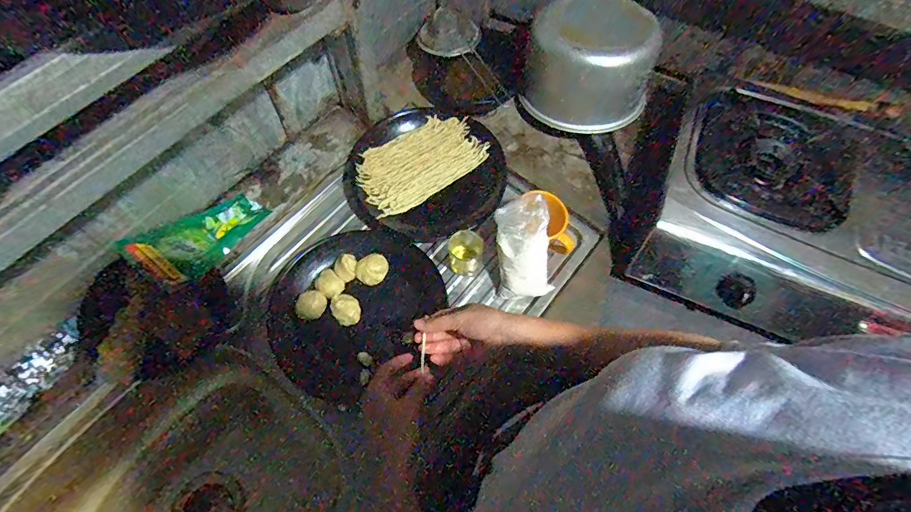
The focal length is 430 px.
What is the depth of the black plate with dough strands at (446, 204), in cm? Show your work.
Edges: (343, 173), (508, 172)
Real span: about 27.6 cm
Apparent span = sqrt((508 - 343)^2 + (173 - 172)^2) = 165 px
Distance from the camera = focal length * real span / apparent span = 430 * 27.6 / 165 = 71.9 cm
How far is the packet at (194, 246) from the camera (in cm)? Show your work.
Edges: (132, 264), (271, 211)
Real span: about 21.8 cm
Apparent span = sqrt((271 - 132)^2 + (264 - 211)^2) = 149 px
Distance from the camera = focal length * real span / apparent span = 430 * 21.8 / 149 = 62.9 cm
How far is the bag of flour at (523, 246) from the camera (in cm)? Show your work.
Edges: (524, 193), (531, 297)
Real span: about 15.1 cm
Apparent span = sqrt((531 - 524)^2 + (297 - 193)^2) = 104 px
Distance from the camera = focal length * real span / apparent span = 430 * 15.1 / 104 = 62.4 cm
